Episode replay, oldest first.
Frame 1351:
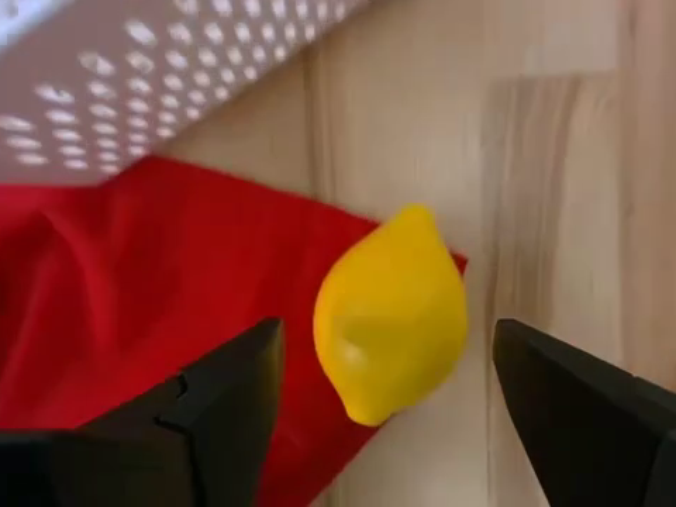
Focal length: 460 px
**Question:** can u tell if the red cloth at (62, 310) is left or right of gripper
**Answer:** Left.

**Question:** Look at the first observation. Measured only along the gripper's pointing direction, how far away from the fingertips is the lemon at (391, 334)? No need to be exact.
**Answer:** 10mm.

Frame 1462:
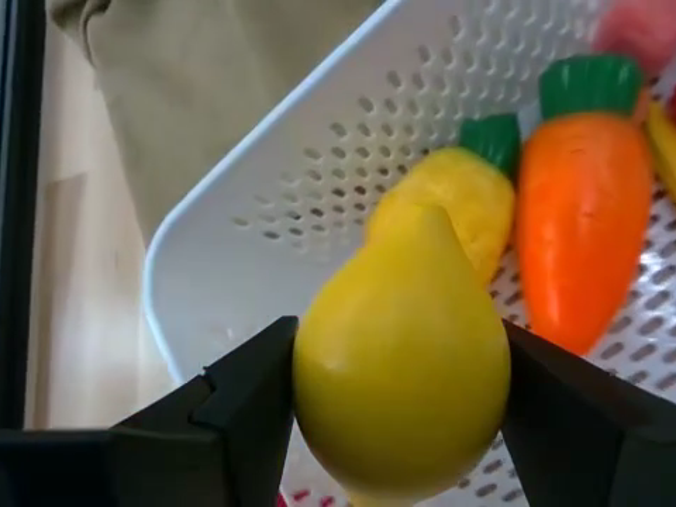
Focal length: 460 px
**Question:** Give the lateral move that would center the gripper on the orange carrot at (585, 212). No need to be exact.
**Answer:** Right 60mm.

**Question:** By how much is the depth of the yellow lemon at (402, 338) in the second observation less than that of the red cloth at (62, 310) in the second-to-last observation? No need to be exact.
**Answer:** 79mm.

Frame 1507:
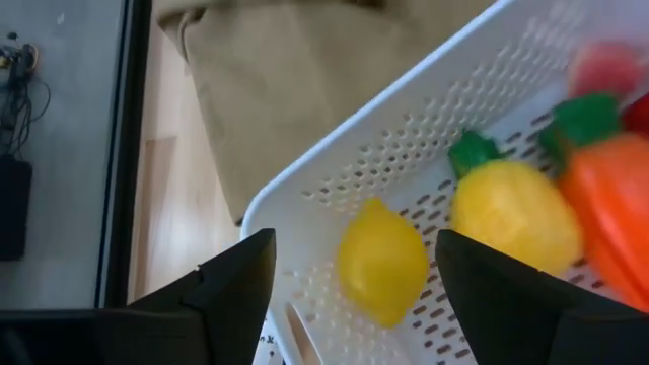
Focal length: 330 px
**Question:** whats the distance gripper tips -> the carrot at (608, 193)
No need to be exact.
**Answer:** 101mm.

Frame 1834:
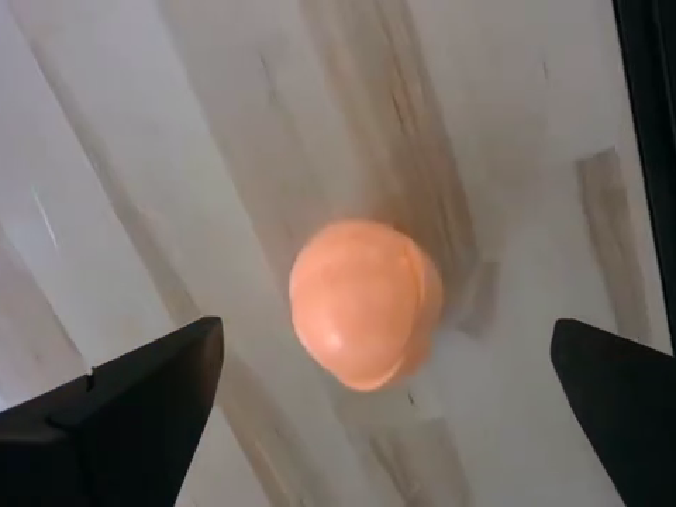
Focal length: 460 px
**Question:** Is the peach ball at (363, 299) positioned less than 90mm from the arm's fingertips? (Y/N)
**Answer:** Y.

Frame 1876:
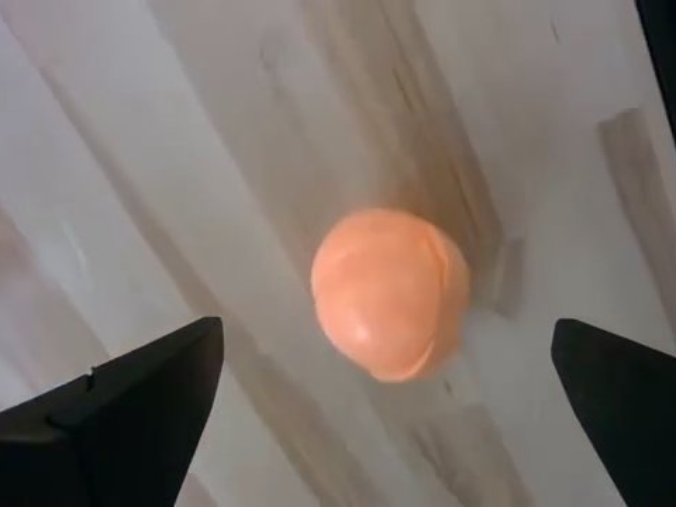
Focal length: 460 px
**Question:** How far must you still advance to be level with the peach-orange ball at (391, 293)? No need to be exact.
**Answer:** 35mm.

